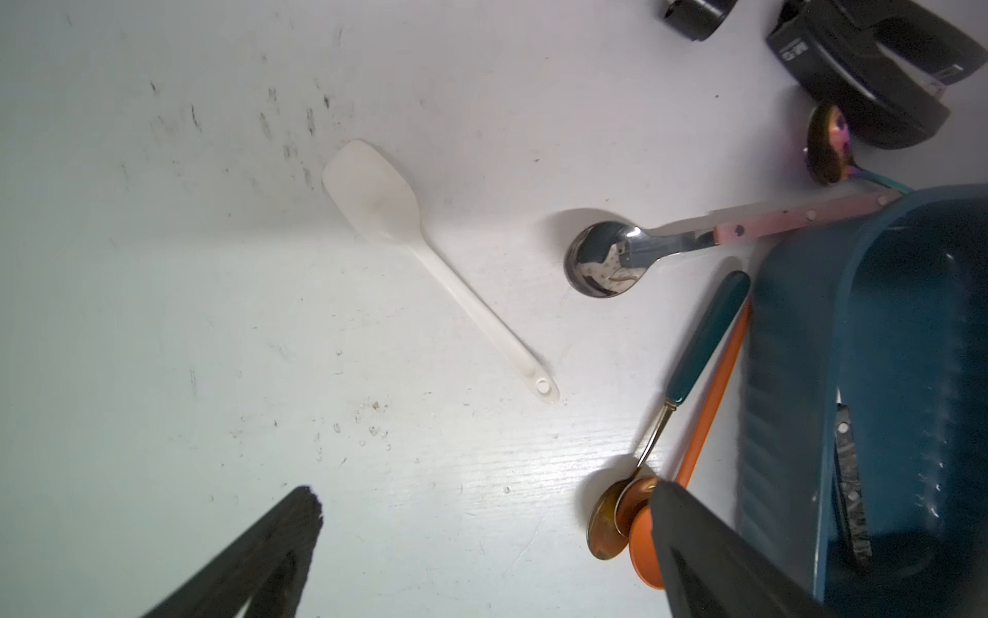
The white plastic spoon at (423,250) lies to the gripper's left.
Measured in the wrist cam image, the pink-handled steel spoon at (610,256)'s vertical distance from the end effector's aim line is 2.6 centimetres up.
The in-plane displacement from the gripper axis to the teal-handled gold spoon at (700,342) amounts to 12.7 centimetres right and 2.5 centimetres down.
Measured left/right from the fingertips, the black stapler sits 19.7 centimetres right.
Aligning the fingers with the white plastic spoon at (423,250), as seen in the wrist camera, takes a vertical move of 2.2 centimetres up.
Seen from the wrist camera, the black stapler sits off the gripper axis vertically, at 10.9 centimetres up.
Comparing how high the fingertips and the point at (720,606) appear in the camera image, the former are higher.
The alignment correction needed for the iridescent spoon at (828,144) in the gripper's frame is 19.3 centimetres right and 7.6 centimetres up.
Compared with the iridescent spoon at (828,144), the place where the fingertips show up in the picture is lower.
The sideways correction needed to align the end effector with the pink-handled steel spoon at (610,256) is 6.4 centimetres right.
